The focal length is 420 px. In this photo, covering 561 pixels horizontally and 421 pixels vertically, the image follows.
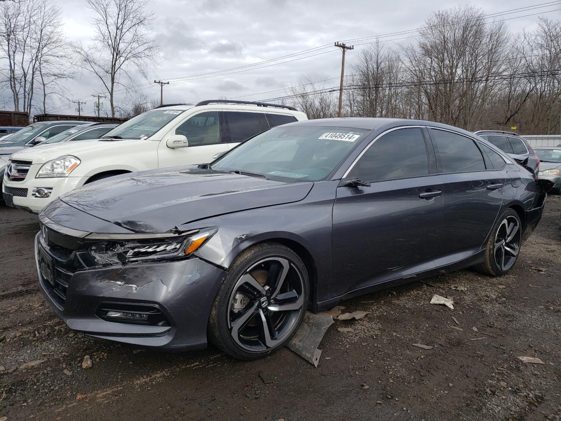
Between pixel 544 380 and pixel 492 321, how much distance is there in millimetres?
856

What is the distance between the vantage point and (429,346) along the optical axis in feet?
9.91

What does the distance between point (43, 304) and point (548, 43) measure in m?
42.6

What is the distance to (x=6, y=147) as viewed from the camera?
30.8 ft

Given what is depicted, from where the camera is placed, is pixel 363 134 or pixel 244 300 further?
pixel 363 134

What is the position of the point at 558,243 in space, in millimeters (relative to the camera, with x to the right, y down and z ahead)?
(4159, 489, 6297)

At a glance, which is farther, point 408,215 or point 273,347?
point 408,215

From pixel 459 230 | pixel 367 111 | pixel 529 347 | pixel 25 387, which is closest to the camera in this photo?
pixel 25 387

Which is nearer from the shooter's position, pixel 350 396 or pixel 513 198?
pixel 350 396

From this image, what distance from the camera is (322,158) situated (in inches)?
132

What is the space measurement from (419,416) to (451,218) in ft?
6.53

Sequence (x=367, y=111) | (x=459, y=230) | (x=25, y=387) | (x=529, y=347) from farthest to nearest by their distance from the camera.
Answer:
(x=367, y=111)
(x=459, y=230)
(x=529, y=347)
(x=25, y=387)

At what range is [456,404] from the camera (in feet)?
7.79

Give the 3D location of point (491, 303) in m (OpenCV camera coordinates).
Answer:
(1.94, 0.86, 3.87)

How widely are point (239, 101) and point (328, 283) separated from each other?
5057mm

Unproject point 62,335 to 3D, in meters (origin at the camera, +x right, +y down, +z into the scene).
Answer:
(-1.53, 0.88, 2.96)

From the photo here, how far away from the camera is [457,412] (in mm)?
2301

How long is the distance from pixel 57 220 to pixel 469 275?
408cm

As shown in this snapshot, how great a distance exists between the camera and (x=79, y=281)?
7.53ft

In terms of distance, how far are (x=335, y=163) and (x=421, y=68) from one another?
38.4 m

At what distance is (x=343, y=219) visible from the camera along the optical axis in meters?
2.99

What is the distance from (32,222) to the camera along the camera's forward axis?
694cm

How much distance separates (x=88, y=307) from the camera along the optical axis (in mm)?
2297
